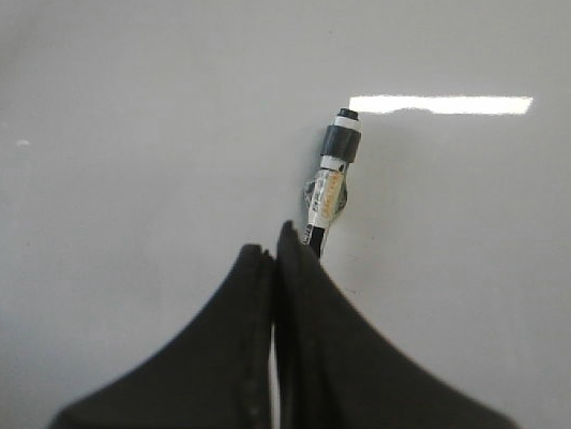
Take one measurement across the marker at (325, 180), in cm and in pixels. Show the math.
Physical span ~ 2.2 cm
Opposite edges: (313, 178), (345, 185)
Apparent span = sqrt((345 - 313)**2 + (185 - 178)**2) = 33 px
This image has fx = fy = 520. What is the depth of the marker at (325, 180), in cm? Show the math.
Distance = focal length * physical span / apparent span = 520 * 2.2 / 33 = 34.7 cm
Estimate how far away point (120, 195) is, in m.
0.385
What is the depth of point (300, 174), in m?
0.374
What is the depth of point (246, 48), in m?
0.375
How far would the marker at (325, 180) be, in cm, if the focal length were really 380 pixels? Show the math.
Distance = focal length * physical span / apparent span = 380 * 2.2 / 33 = 25.3 cm
